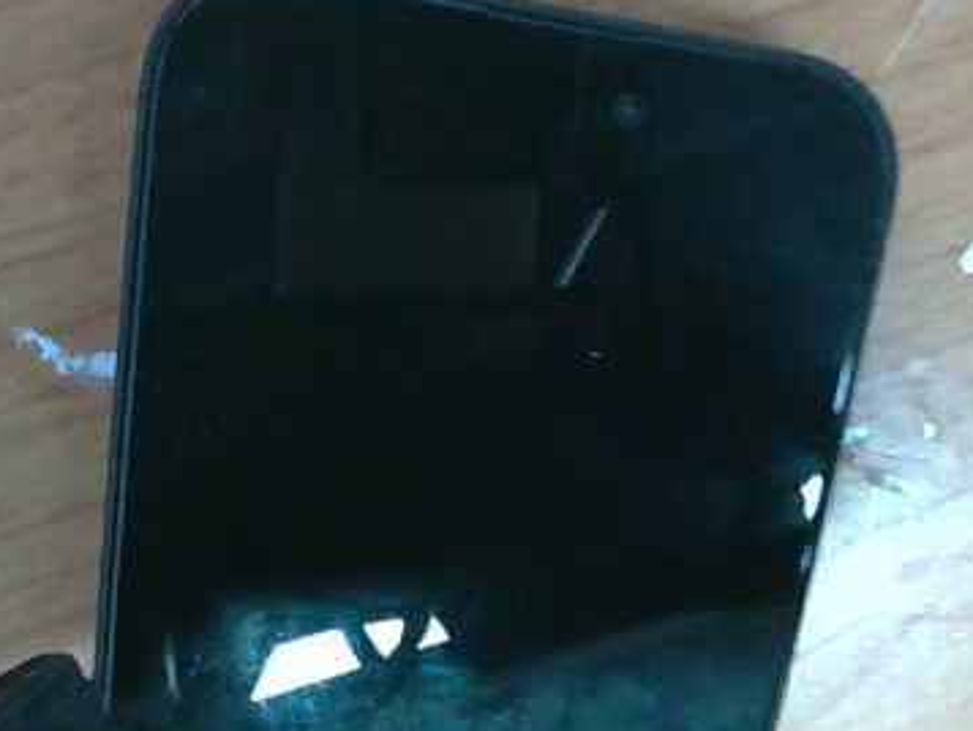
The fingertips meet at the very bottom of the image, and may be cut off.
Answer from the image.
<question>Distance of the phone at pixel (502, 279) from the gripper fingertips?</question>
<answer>1.6 inches</answer>
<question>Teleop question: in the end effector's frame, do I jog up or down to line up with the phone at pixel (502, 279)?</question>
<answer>up</answer>
